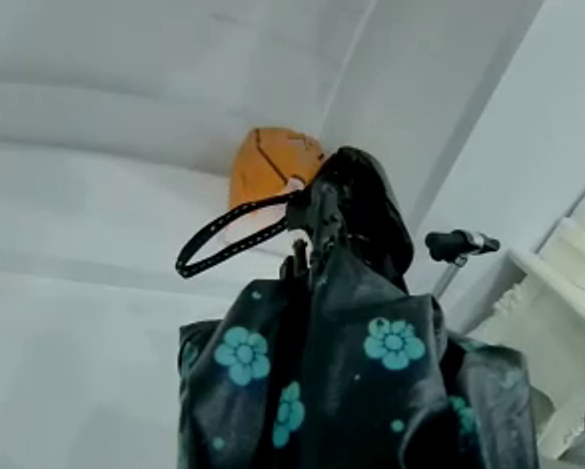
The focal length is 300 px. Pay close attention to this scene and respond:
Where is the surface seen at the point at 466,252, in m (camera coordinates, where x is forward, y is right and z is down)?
(0.484, 0.309, 0.022)

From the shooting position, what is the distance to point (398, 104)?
28.4cm

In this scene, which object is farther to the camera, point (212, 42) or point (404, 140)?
point (212, 42)

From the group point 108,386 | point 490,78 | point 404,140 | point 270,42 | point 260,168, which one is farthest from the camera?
point 270,42

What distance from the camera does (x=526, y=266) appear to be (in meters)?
0.65

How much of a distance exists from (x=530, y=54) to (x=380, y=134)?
41.5 centimetres

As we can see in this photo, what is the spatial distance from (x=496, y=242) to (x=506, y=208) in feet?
0.39

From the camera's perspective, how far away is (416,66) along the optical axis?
0.881 feet

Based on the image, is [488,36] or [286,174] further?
[286,174]

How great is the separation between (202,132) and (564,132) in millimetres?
730

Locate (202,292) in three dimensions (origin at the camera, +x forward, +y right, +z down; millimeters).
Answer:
(231, -69, 42)

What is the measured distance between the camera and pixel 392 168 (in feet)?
0.91

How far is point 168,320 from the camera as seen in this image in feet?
0.66

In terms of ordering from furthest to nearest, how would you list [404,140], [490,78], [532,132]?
[532,132]
[404,140]
[490,78]

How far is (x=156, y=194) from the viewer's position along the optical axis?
1.127ft

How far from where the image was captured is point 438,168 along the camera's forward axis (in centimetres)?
22.3

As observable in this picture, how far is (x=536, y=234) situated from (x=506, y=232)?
0.467 ft

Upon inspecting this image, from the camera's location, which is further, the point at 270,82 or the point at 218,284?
the point at 270,82

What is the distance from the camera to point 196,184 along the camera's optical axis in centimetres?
38.4

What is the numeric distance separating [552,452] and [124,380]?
0.83 meters

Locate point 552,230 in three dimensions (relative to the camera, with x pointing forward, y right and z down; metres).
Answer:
(0.682, 0.746, -0.051)

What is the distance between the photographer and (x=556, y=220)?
0.66 m

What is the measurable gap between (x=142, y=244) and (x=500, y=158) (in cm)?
62.8
